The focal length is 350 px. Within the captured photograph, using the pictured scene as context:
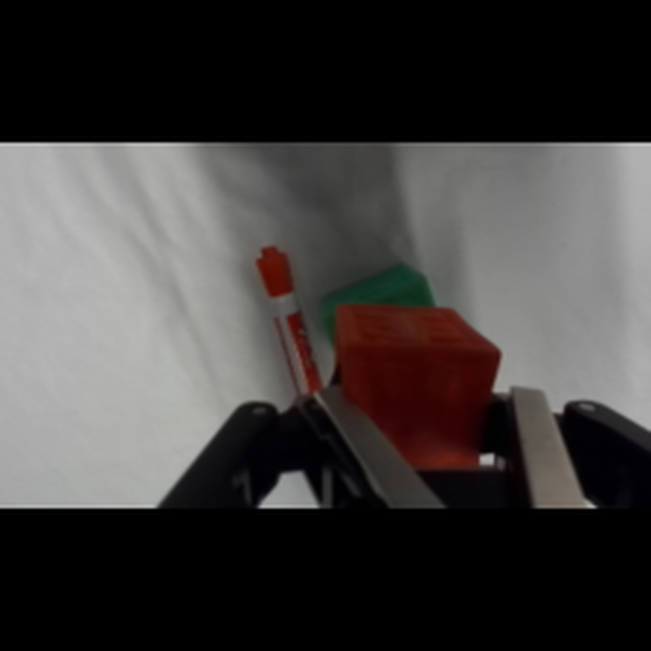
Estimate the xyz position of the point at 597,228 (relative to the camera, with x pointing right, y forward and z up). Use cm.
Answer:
(15.9, 20.6, 6.0)

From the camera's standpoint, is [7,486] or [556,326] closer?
[556,326]

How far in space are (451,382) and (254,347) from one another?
0.14 meters

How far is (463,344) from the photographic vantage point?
114 mm

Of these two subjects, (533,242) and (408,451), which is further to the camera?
(533,242)

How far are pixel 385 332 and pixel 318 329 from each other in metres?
0.11

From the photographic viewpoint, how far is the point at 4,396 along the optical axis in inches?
9.42

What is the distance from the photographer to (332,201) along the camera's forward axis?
0.667 feet

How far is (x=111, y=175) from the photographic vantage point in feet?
0.66

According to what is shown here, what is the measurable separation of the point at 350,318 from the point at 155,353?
156 mm

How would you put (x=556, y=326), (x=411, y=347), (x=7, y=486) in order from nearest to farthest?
(x=411, y=347), (x=556, y=326), (x=7, y=486)

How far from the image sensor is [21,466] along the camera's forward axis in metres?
0.26

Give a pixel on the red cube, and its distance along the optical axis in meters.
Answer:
(414,379), 0.112 meters

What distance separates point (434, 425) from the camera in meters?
0.12

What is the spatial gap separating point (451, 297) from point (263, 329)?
0.12 meters

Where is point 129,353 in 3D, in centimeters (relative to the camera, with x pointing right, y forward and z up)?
(-12.9, 23.0, -1.5)

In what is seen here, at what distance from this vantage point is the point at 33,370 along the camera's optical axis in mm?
234

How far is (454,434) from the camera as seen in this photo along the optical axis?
0.391ft
